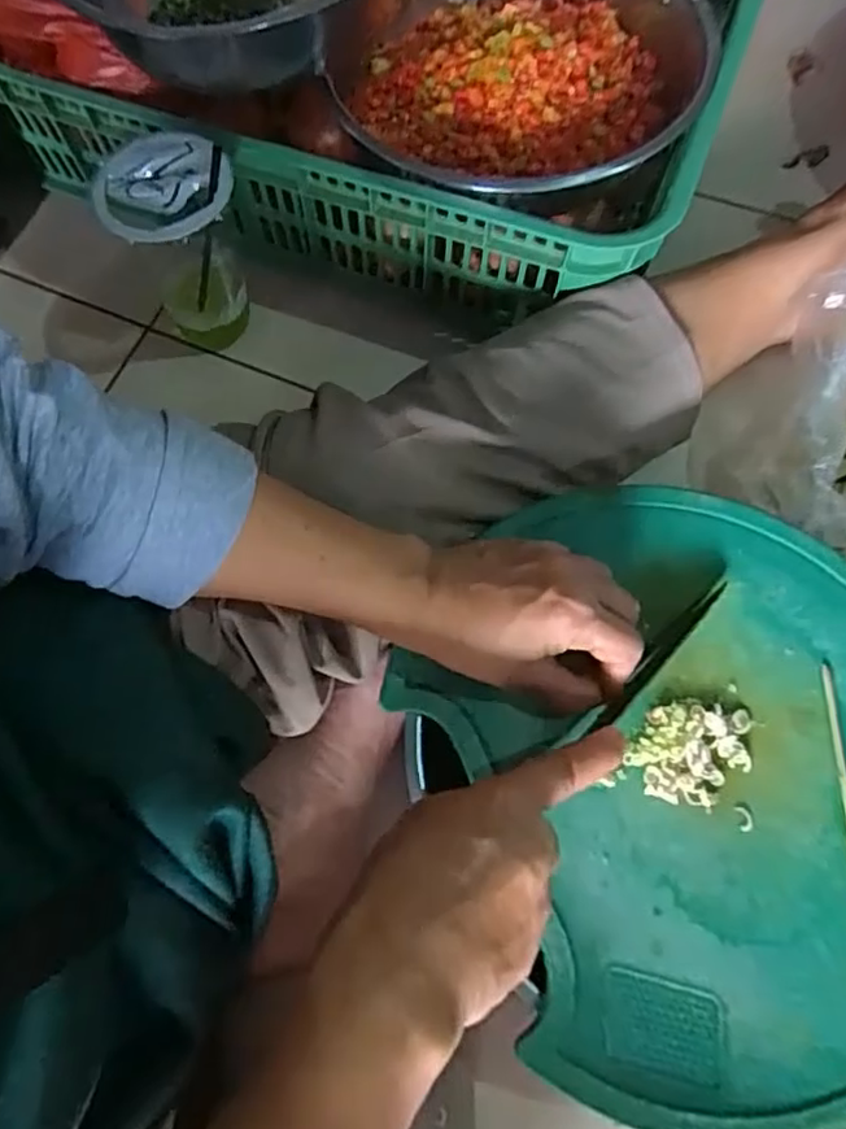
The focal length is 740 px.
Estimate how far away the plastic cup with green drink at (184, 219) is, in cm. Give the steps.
Edge pixels: (177, 130), (206, 350)
Actual size: about 15.8 cm
Size in pixels = sqrt((206 - 177)^2 + (350 - 130)^2) = 222 px
Distance from the camera = focal length * actual size / size in pixels = 740 * 15.8 / 222 = 52.7 cm
